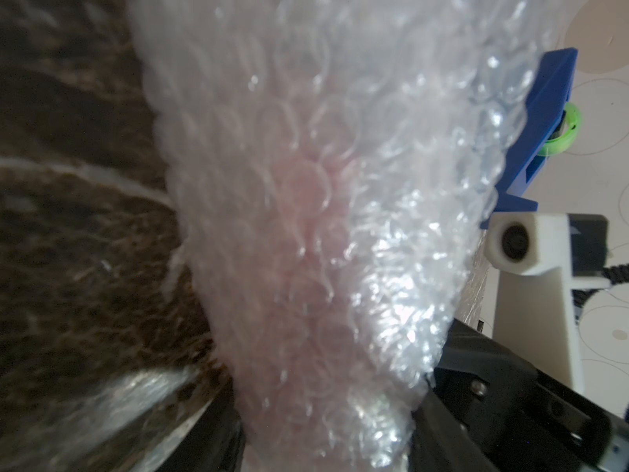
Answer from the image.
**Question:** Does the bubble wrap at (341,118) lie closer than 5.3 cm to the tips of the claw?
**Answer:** No.

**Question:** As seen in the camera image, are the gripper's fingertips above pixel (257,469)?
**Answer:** Yes.

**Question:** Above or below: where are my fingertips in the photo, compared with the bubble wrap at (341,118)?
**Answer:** Below.

